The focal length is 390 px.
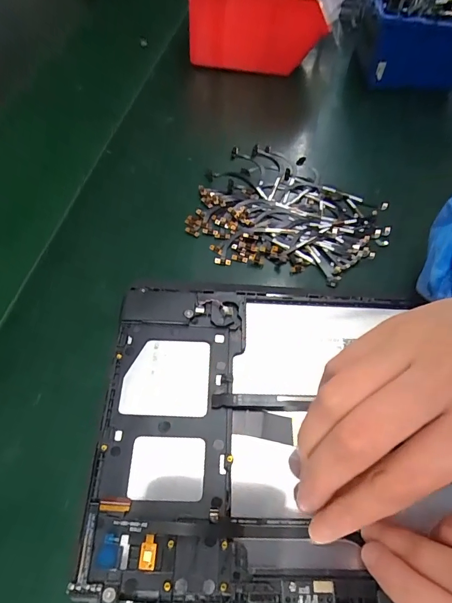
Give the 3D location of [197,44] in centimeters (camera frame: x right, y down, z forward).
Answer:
(-2.5, -22.8, 39.9)

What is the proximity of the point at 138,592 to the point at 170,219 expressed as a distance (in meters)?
0.24

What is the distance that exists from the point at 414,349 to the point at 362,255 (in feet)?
0.49

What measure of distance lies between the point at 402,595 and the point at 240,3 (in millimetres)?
424

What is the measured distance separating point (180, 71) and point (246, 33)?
2.93 inches

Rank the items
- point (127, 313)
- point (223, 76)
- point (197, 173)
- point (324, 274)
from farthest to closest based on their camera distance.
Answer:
point (223, 76), point (197, 173), point (324, 274), point (127, 313)

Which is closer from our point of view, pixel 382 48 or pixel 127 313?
pixel 127 313

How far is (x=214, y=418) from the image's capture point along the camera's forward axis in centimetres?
18.2

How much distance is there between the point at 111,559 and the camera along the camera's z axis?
0.14 metres

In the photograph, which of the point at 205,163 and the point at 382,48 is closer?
the point at 205,163

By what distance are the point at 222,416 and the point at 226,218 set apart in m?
0.16

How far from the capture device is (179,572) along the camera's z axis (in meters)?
0.14

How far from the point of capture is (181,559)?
14.4 centimetres

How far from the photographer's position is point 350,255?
281 mm

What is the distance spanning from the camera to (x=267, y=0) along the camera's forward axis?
14.21 inches

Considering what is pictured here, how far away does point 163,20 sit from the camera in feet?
1.87

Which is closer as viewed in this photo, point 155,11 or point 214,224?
point 214,224

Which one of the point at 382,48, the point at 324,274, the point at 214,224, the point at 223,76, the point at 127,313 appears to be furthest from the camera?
the point at 223,76

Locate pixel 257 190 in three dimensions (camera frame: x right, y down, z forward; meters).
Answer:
(0.026, -0.082, 0.321)

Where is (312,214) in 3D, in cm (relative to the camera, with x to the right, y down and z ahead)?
(6.5, -6.0, 30.3)

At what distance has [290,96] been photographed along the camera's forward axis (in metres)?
0.43

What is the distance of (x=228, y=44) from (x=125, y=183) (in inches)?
6.88

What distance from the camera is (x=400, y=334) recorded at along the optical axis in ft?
0.50
